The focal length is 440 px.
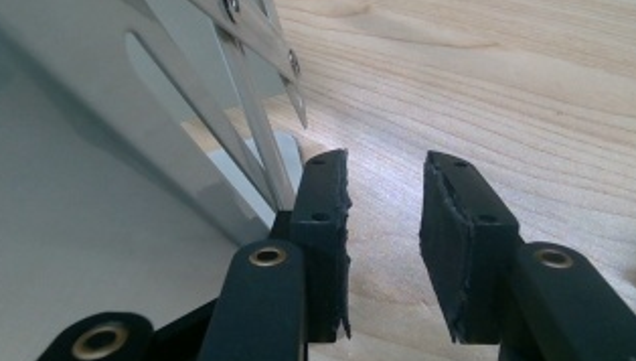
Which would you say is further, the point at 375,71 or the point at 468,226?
the point at 375,71

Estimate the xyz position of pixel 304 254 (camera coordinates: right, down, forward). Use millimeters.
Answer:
(-2, 13, 78)

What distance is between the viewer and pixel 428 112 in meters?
0.176

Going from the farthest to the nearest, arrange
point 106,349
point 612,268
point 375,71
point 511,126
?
point 375,71
point 511,126
point 612,268
point 106,349

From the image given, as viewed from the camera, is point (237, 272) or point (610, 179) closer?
point (237, 272)

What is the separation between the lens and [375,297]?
0.481 ft

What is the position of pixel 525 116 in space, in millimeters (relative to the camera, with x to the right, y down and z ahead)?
(81, -25, 165)

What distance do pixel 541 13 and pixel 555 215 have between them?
3.88 inches

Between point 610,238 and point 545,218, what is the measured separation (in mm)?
20

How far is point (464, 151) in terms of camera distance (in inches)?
6.48

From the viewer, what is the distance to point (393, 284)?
14.7cm

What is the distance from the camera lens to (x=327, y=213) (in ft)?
0.264

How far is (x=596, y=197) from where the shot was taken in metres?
0.143

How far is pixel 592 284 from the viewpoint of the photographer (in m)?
0.063

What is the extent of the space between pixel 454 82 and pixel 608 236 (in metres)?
0.083

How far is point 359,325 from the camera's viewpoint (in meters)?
0.144

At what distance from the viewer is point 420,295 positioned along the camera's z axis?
0.470ft

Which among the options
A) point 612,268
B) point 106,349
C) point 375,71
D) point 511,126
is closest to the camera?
point 106,349

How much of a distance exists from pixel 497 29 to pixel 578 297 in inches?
6.26

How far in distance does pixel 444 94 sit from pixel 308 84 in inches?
2.39

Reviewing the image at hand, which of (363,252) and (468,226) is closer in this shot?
(468,226)

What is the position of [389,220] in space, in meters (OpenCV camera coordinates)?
(0.026, 0.014, 0.158)

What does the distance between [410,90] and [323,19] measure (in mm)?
65
